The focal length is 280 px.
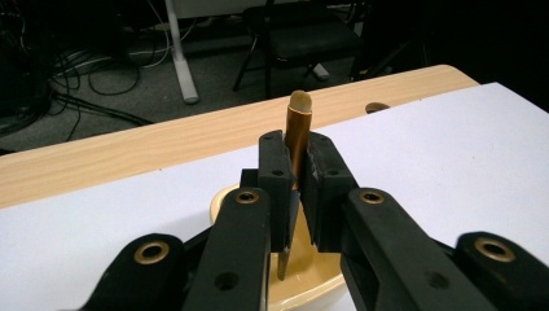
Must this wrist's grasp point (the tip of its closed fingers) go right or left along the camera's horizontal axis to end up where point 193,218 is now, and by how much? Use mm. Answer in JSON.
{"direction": "left", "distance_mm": 93}

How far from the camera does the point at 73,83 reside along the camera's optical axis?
142.9 cm

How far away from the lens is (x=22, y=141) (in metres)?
1.166

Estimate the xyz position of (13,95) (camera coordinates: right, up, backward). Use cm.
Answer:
(-112.2, 26.0, -120.1)

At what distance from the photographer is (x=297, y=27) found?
3.525 feet

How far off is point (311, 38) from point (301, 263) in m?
0.945

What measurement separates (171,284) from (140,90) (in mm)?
1575

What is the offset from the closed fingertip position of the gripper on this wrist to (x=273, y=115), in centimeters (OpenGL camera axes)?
(-1.1, 6.3, -32.2)

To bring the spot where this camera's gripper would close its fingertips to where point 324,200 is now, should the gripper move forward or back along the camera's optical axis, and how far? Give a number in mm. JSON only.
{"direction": "back", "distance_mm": 30}

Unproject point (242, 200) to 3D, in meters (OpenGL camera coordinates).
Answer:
(-0.008, -0.011, -0.072)

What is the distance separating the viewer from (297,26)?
1.080 metres

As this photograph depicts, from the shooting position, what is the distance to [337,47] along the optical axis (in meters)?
1.027

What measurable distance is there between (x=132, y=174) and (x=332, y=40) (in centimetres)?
89.9

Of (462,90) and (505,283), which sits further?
(462,90)

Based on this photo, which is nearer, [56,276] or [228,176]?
[56,276]

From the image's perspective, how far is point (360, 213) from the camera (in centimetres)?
6.7

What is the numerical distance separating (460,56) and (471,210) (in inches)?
42.43

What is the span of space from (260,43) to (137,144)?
0.761 metres

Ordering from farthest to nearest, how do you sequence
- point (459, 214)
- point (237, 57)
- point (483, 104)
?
point (237, 57)
point (483, 104)
point (459, 214)

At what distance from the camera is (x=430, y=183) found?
0.343m

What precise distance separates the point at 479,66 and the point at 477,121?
84.7 centimetres

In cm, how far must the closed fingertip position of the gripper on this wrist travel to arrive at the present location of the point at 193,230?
20.6

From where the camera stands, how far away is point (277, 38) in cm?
100.8

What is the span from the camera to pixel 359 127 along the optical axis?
0.399 metres

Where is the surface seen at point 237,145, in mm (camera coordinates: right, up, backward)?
(-51, 14, -388)

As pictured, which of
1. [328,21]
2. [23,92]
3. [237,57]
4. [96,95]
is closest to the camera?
[328,21]

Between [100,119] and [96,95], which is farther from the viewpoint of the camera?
[96,95]
